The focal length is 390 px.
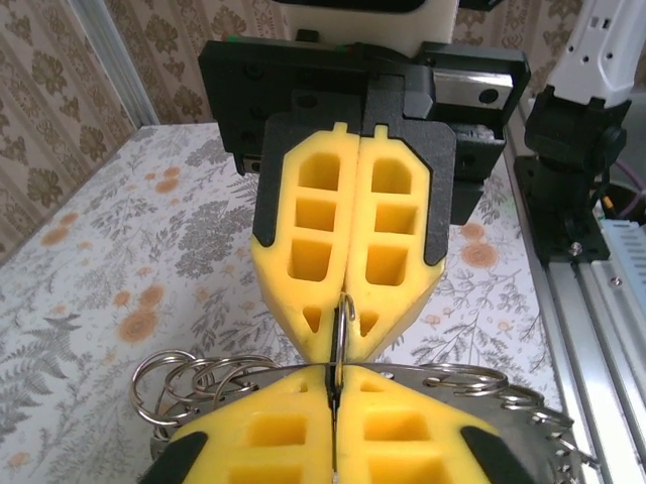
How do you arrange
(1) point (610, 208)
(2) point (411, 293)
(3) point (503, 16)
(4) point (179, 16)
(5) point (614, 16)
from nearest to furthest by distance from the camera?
1. (2) point (411, 293)
2. (5) point (614, 16)
3. (1) point (610, 208)
4. (3) point (503, 16)
5. (4) point (179, 16)

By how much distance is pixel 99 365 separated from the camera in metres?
0.416

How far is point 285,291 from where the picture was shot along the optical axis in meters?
0.098

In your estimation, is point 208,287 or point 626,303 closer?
point 626,303

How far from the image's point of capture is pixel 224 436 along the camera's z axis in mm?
63

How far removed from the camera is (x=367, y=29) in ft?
0.395

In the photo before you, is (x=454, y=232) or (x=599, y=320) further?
(x=454, y=232)

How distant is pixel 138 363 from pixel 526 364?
0.383 meters

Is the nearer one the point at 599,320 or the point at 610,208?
the point at 599,320

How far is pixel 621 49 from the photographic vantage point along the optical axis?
338 millimetres

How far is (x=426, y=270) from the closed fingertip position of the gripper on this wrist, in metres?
0.036

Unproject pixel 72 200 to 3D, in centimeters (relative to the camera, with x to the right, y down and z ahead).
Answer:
(-43.3, -7.2, 66.4)

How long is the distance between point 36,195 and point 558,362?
0.780 m

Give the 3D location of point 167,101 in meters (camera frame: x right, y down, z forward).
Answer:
(-0.349, -0.309, 0.854)

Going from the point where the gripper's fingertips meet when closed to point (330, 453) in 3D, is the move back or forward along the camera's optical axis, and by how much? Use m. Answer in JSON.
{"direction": "back", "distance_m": 0.035}

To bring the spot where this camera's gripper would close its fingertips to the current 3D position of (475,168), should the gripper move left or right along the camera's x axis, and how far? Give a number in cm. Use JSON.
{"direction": "right", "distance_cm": 5.3}

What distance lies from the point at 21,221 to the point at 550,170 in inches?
30.29

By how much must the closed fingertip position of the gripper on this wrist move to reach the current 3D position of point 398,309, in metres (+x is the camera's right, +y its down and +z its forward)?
(0.016, -0.018, 0.003)

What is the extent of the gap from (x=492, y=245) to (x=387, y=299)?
15.93 inches

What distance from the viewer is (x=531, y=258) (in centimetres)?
43.9

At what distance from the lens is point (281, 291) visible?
0.321ft

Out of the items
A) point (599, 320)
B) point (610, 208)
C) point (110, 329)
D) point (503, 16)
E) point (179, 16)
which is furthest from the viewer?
point (179, 16)

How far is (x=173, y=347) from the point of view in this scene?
42.0 cm

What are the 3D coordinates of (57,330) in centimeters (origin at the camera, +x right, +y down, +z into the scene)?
(-31.8, 10.4, 46.0)

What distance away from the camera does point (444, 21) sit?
4.54 inches

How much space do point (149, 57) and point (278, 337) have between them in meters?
0.677

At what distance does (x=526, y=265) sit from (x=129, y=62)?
0.821m
